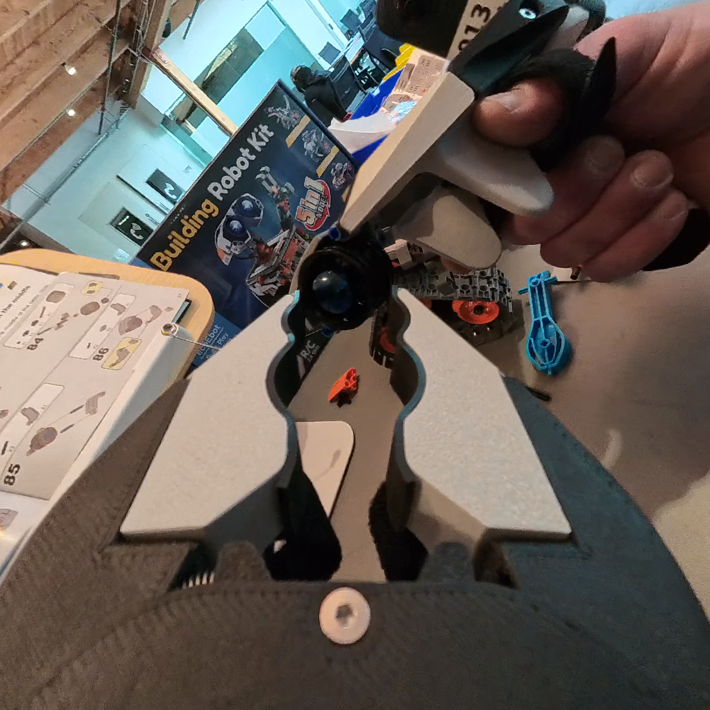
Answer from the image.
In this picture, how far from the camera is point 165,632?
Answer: ~49 mm
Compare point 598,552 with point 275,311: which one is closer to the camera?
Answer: Point 598,552
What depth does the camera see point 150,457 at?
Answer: ~74 mm
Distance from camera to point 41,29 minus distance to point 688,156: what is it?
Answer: ~3896 mm
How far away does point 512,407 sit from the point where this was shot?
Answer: ~86 mm
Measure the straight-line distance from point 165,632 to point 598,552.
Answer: ~60 mm
